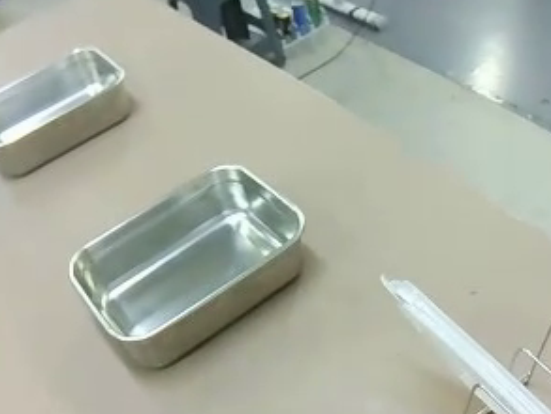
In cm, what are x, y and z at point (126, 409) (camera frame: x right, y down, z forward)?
(-11.7, 15.9, 51.2)

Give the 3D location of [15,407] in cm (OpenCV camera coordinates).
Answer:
(-21.8, 16.8, 52.7)

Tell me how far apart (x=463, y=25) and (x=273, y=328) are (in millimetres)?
2310

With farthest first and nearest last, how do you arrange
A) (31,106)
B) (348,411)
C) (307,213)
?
(31,106) > (307,213) > (348,411)

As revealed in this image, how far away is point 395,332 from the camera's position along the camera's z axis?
528mm

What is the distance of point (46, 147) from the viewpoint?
2.473ft

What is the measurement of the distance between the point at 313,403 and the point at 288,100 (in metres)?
0.392

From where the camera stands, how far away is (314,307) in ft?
1.831

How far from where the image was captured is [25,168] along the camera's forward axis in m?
0.752

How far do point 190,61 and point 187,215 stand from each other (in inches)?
12.88

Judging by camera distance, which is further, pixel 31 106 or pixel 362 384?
pixel 31 106

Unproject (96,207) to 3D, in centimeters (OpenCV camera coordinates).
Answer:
(-18.6, 0.0, 69.4)

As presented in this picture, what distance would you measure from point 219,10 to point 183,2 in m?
0.144

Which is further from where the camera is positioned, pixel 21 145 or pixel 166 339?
pixel 21 145

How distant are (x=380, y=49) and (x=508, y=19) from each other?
56.6 cm

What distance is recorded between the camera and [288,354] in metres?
0.529

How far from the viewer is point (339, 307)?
55.4 cm

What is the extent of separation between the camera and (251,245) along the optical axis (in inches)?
24.39

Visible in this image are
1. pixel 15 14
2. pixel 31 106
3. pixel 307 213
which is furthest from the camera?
pixel 15 14

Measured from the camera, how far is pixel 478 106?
2190 mm

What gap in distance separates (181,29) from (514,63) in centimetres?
174.8

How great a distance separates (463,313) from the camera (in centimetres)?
52.9
